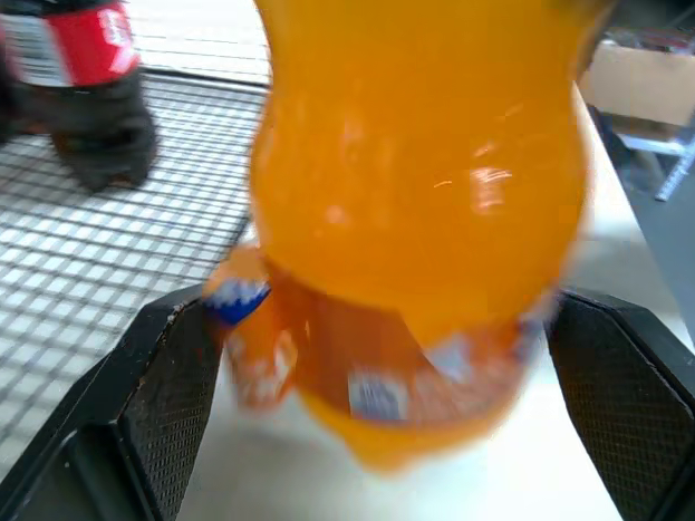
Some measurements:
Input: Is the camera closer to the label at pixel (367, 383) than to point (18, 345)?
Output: yes
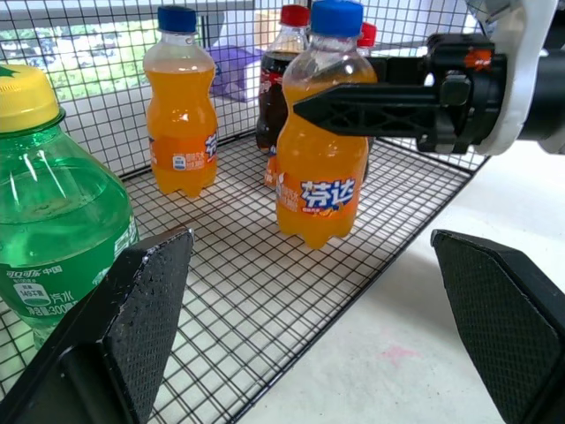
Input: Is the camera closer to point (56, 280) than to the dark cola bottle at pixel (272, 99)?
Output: yes
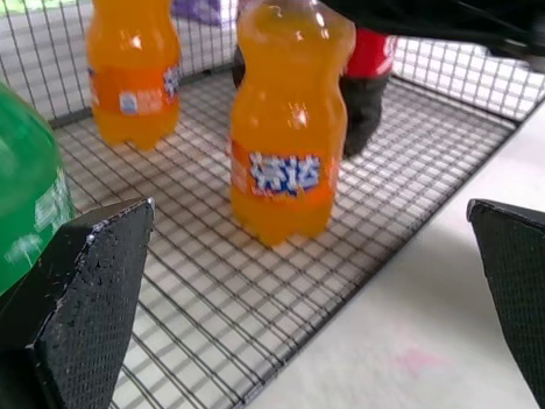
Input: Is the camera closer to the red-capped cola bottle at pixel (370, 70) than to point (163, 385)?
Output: no
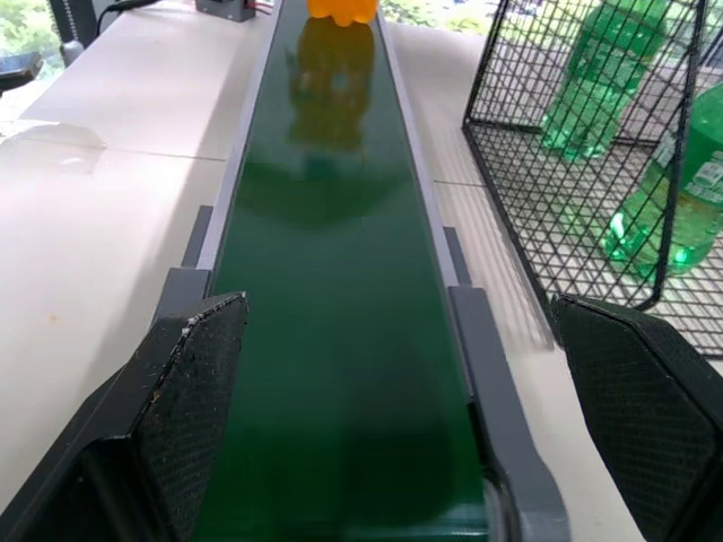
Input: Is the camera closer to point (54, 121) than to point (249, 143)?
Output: no
